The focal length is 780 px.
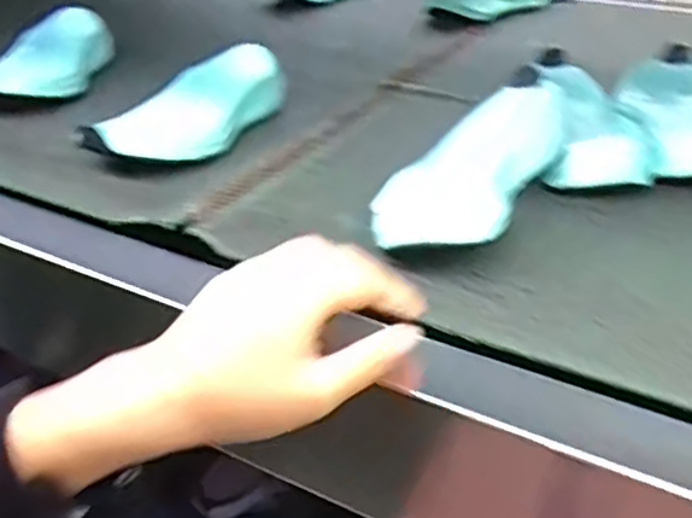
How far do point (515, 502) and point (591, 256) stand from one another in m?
0.339

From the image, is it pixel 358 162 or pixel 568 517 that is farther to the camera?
pixel 568 517

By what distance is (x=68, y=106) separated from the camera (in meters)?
0.695

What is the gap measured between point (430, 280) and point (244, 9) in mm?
818

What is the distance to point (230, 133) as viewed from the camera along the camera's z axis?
1.950 ft

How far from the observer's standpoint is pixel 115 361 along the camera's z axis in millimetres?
321

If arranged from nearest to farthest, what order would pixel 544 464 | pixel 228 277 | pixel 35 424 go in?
pixel 35 424 < pixel 228 277 < pixel 544 464

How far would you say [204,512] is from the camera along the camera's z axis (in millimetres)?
791

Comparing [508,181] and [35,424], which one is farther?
[508,181]

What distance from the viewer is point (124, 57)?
93.8 cm

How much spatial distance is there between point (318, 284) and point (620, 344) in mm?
163

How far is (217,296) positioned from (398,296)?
0.261 ft

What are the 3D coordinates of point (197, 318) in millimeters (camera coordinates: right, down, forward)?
(-64, 26, 334)

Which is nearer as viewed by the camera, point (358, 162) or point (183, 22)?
point (358, 162)

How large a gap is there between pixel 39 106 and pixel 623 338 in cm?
52.2

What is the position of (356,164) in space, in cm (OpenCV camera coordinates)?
(0.8, -7.1, 59.8)

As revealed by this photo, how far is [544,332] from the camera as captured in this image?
0.392 m

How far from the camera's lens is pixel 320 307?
32.1 cm

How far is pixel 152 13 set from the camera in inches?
38.12

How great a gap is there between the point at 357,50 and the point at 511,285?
0.540 metres

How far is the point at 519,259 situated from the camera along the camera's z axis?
1.503ft

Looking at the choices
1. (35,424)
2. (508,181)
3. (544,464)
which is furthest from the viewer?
(544,464)

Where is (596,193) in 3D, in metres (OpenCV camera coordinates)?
(0.165, -0.043, 0.515)
